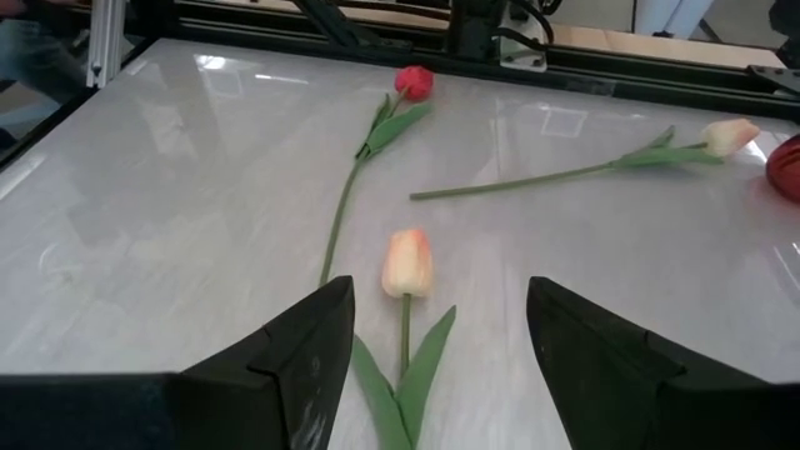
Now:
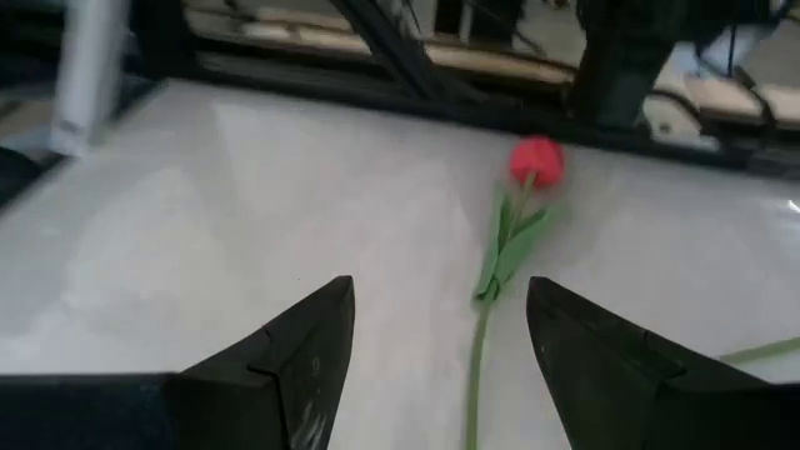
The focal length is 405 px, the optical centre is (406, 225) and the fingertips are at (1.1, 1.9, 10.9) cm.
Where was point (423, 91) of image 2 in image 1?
[340, 39]
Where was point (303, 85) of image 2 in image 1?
[255, 37]
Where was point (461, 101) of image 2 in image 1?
[368, 46]
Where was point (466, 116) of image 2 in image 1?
[373, 58]
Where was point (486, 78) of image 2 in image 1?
[384, 26]
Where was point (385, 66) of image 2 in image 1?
[312, 21]
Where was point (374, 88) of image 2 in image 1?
[305, 38]
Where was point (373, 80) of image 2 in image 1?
[304, 32]
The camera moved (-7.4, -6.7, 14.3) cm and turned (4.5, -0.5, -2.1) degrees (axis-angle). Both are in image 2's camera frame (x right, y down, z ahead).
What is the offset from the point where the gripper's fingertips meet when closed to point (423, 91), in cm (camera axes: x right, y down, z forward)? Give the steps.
In image 1: (340, 39)
Lens distortion: small
Corrected for the turn = (340, 39) rotated by (-4.5, 0.5, 2.1) degrees = (352, 74)
Parallax in x = 352 - 423 = -71 px
Pixels from centre = 352 - 406 = -54 px
Depth = (focal length × move right - pixels from centre × move ahead) / parallax = (405 × (-7.4) - (-54) × 14.3) / (-71) = (-2997 - (-772.2)) / (-71) = -2224.8 / (-71) = 31.3 cm
Right of the camera = (x - centre x) × depth / focal length = (423 - 406) × 31.3 / 405 = 1.3 cm
Down from the camera = (y - centre y) × depth / focal length = (91 - 225) × 31.3 / 405 = -10.4 cm
From the fingertips = (right, down, depth) - fingertips = (1.3, -10.4, 31.3) - (1.1, 1.9, 10.9) = (0.2, -12.3, 20.4) cm
Between the fingers? no
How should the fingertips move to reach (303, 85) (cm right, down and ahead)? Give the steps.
In image 1: (255, 37)
Lens distortion: small
Corrected for the turn = (255, 37) rotated by (-4.5, 0.5, 2.1) degrees = (270, 70)
Parallax in x = 270 - 303 = -33 px
Pixels from centre = 270 - 406 = -136 px
Depth = (focal length × move right - pixels from centre × move ahead) / parallax = (405 × (-7.4) - (-136) × 14.3) / (-33) = (-2997 - (-1944.8)) / (-33) = -1052.2 / (-33) = 31.9 cm
Right of the camera ≈ -8.2 cm
Down from the camera ≈ -11.1 cm
From the fingertips = (right, down, depth) - fingertips = (-8.2, -11.1, 31.9) - (1.1, 1.9, 10.9) = (-9.3, -13.0, 21.0) cm
Between the fingers? no
